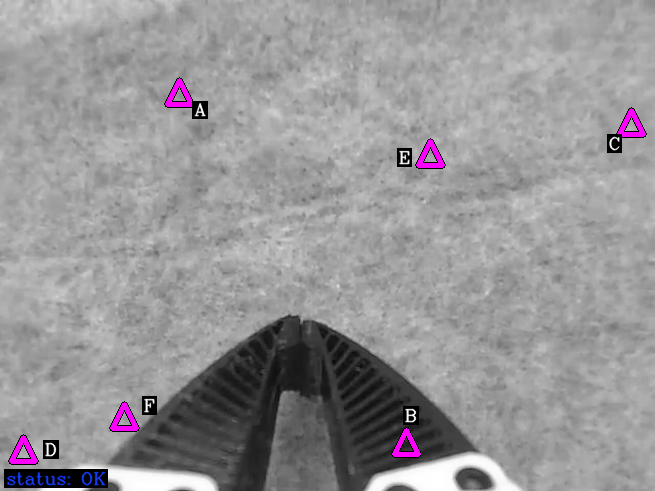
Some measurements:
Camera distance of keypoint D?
5.1 in or so.
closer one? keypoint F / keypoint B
Should be keypoint B.
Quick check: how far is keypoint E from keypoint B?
Looks like 3.2 in.
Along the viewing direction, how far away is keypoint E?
Approximately 5.2 in.
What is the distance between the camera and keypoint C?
Roughly 5.1 in from the viewpoint.
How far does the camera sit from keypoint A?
Approximately 5.6 in.
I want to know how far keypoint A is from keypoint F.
Estimated: 3.8 in.
